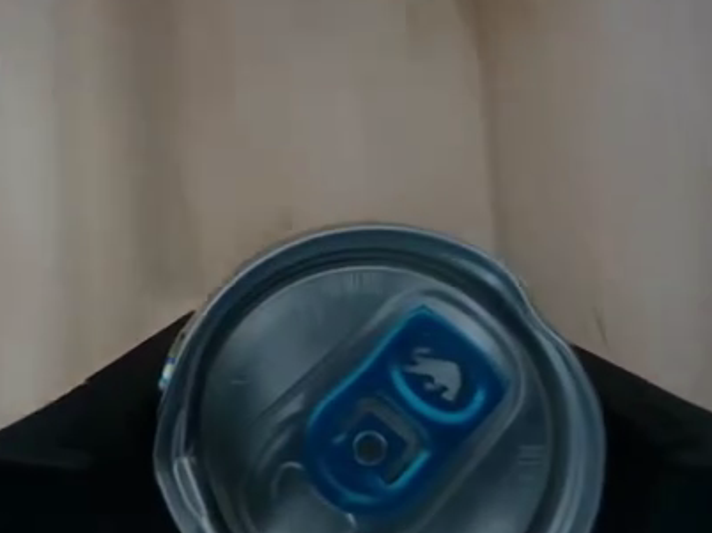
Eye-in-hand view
Prompt: What's the fingertip-to-target distance if the target is the silver can at x=381, y=422?
[A] 4.7 cm
[B] 8.3 cm
Response: A

